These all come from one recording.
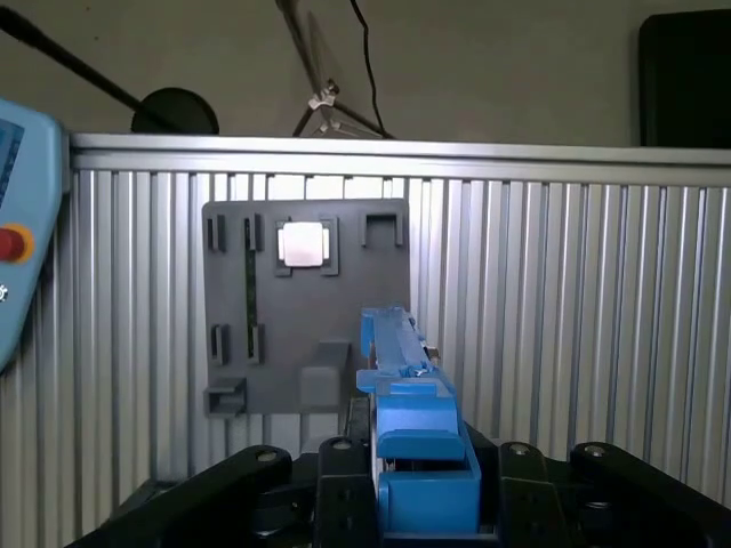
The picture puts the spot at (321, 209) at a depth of 44.8 cm.
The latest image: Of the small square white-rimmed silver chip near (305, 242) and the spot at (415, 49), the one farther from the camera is the spot at (415, 49).
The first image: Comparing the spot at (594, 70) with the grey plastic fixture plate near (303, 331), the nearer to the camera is the grey plastic fixture plate near (303, 331).
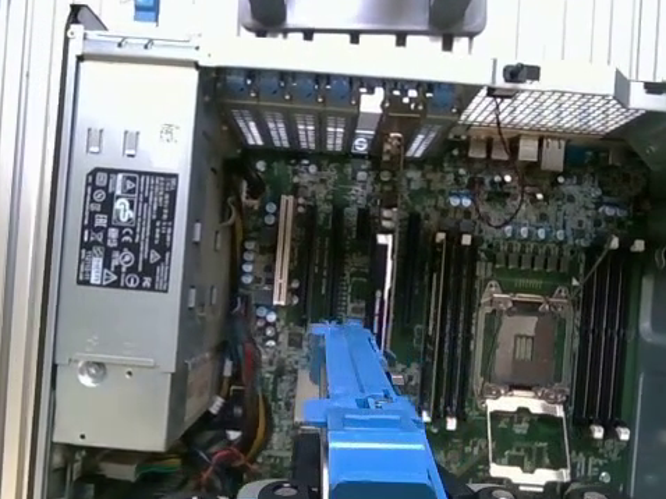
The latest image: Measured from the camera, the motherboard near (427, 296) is 44.1 cm away.
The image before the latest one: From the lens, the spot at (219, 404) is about 43.6 cm away.
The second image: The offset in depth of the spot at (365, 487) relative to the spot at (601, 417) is -32.9 cm.
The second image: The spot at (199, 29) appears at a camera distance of 47.6 cm.
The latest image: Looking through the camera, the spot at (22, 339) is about 45.9 cm away.
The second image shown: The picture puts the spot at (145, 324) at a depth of 29.1 cm.
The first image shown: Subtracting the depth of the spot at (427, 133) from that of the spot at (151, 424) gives -80.6 cm.
